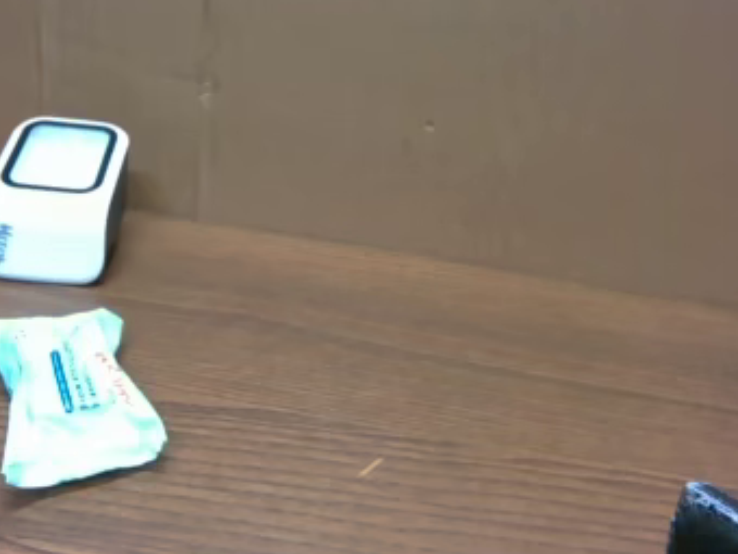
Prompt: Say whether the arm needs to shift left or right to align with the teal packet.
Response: left

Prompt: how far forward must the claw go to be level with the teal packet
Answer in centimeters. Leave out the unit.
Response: 19.9

